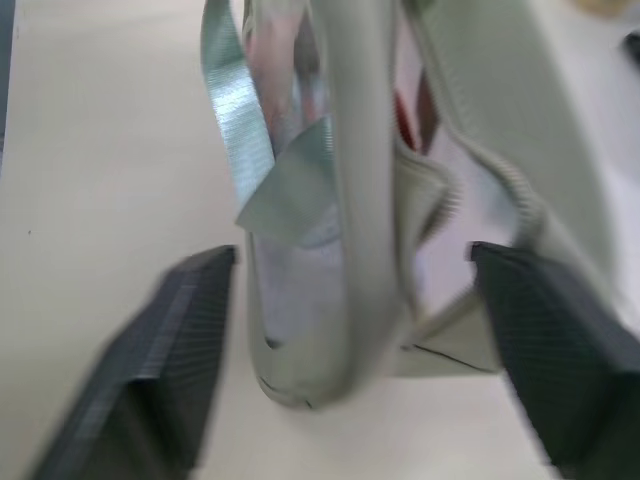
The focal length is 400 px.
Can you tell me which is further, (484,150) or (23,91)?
(23,91)

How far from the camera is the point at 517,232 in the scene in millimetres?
86

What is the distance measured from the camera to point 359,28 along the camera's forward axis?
0.263ft

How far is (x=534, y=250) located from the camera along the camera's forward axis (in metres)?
0.083

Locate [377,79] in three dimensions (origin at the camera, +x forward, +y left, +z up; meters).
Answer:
(0.081, -0.013, 0.033)

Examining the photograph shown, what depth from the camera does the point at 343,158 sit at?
0.263 feet

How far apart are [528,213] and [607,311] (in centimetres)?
2.7

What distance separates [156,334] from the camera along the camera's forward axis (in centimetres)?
6.2

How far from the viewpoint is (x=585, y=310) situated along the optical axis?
0.208 feet

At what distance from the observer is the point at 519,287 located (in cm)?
7.5

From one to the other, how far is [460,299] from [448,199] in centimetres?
2.6

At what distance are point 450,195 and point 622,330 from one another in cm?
4.3

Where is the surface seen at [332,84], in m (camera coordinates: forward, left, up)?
(0.081, -0.004, 0.032)

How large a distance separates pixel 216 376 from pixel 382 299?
0.120 feet

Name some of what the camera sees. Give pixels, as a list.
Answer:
- teal strap (234, 120)

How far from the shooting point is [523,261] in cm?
7.8

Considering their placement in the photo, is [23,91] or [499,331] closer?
[499,331]
